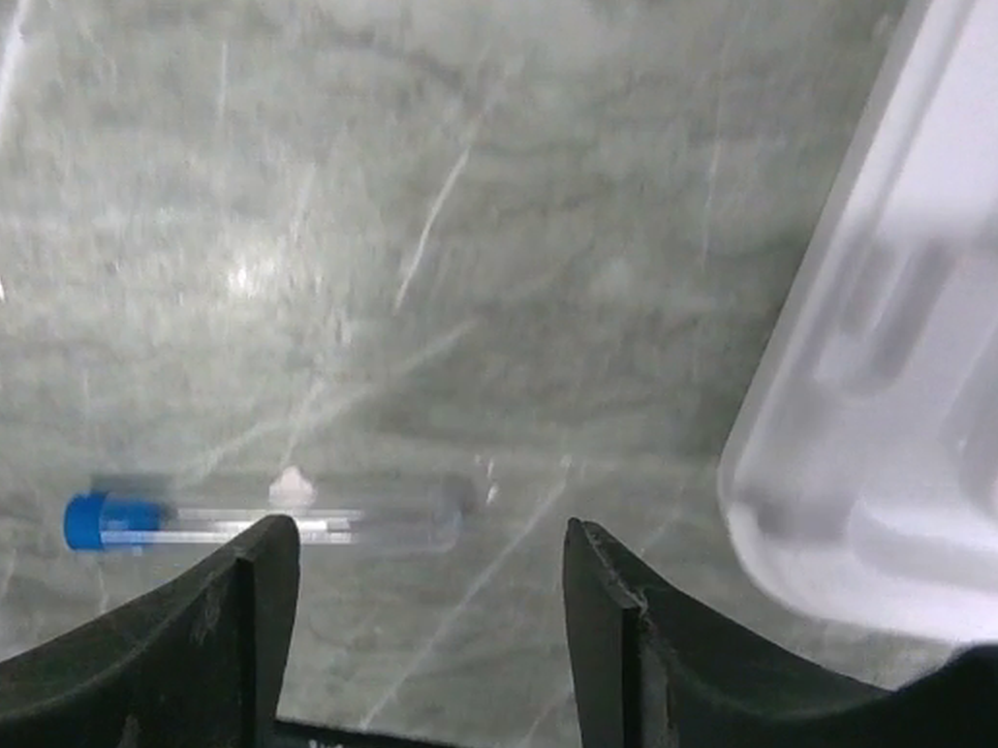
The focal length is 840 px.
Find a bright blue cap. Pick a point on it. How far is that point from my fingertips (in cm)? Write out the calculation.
Where the fingertips would meet: pixel (430, 542), depth: about 14.9 cm
Bright blue cap: pixel (101, 512), depth: about 18.4 cm
Ahead = object depth - fingertip depth = 18.4 - 14.9 = 3.5 cm
Right of the fingertips: about -7.3 cm
Down from the fingertips: about -0.2 cm
Straight-line distance = sqrt(ahead^2 + right^2 + down^2) = sqrt(3.5^2 + (-7.3)^2 + (-0.2)^2) = 8.1 cm
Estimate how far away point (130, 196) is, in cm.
15.2
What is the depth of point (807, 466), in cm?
15.9
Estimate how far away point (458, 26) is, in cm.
13.4
